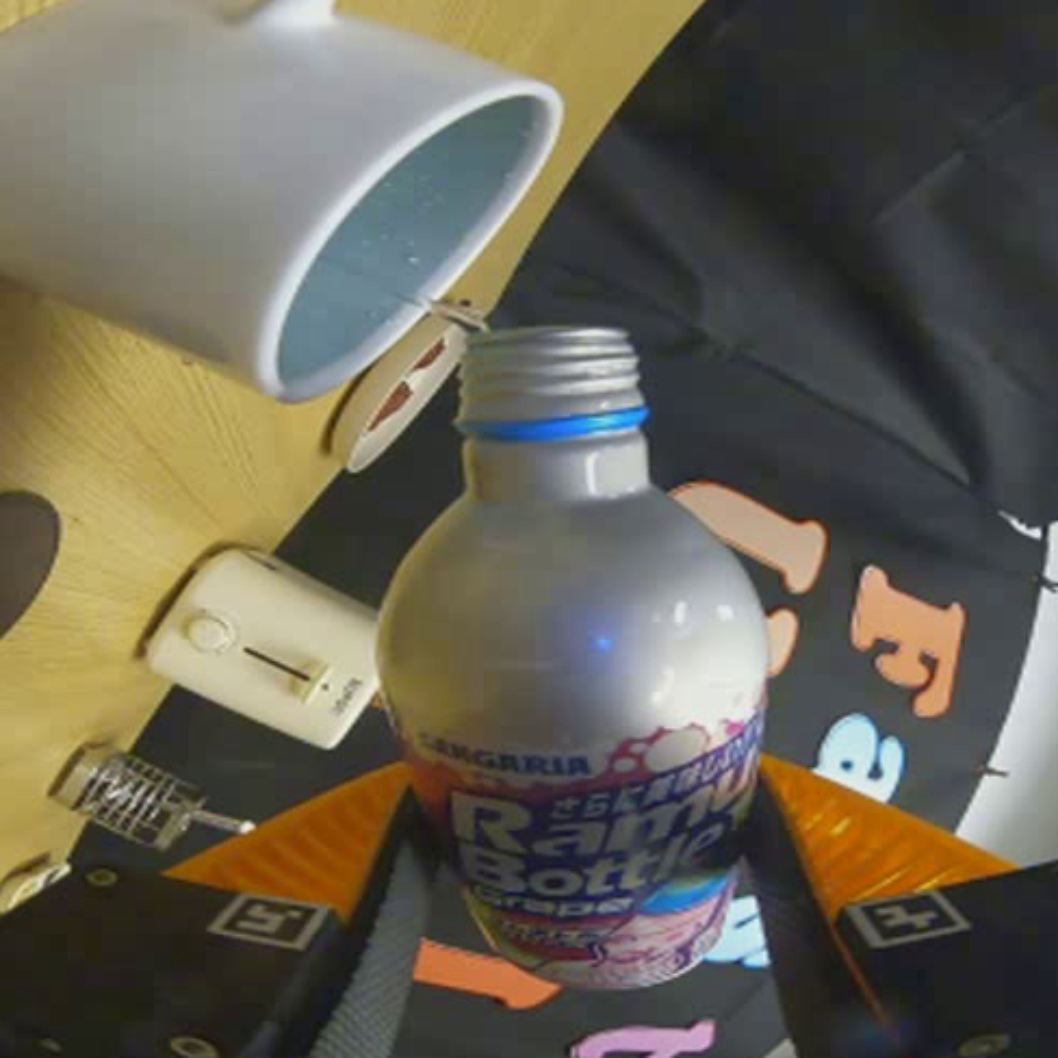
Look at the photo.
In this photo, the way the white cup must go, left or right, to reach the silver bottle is right.
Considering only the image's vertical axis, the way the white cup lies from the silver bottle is up.
